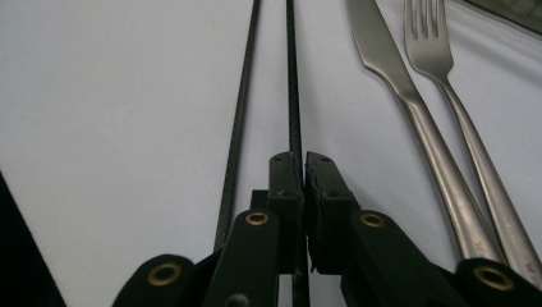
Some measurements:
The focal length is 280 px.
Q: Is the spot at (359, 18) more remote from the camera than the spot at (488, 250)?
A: Yes
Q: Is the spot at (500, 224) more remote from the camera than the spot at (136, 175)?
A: No
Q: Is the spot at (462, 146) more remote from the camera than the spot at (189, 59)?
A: No
